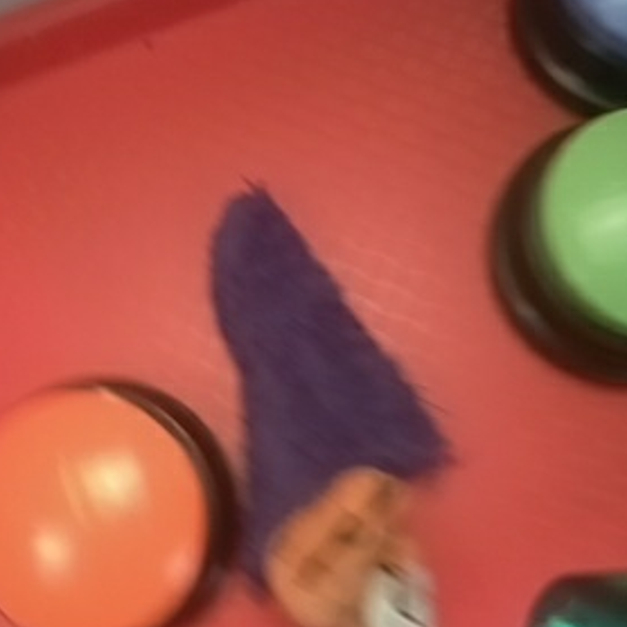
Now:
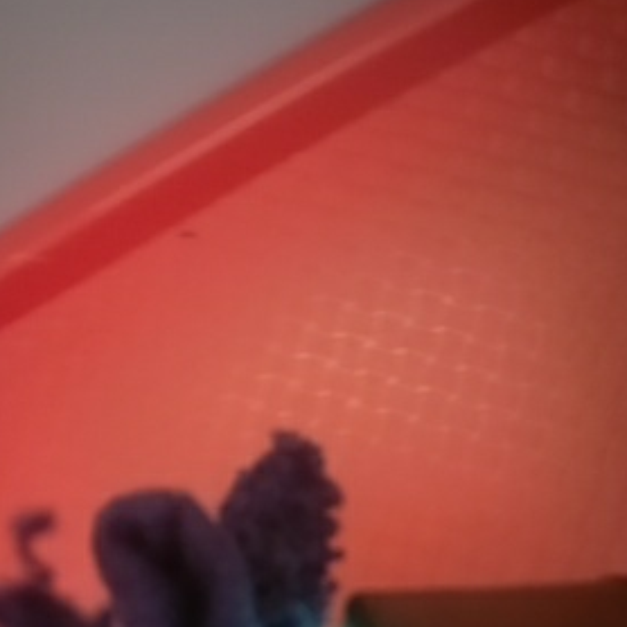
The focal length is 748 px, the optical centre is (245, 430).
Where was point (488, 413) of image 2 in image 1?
[362, 206]
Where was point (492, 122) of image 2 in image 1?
[402, 1]
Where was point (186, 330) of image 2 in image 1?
[139, 112]
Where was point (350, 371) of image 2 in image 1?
[261, 159]
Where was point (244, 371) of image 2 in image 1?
[179, 148]
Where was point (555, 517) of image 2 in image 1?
[402, 291]
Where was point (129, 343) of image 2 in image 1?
[93, 116]
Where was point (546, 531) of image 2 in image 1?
[393, 300]
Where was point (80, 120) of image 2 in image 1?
out of view
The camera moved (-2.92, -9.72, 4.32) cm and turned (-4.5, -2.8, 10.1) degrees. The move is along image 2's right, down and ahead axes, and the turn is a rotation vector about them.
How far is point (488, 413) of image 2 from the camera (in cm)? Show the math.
In image 1: (362, 206)
Lens distortion: small
Without the rotation = (362, 206) rotated by (4.5, 2.8, -10.1) degrees = (355, 117)
Disparity in y = 117 - 413 = -296 px
Pixels from centre = 117 - 430 = -313 px
Depth = (focal length * move down - pixels from centre * move ahead) / disparity = (748 * (-9.72) - (-313) * 4.32) / (-296) = (-7270.56 - (-1352.16)) / (-296) = -5918.4 / (-296) = 20.0 cm
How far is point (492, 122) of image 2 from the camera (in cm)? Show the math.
In image 1: (402, 1)
Lens distortion: too large to triangulate
Depth by eye ≈ 20.1 cm
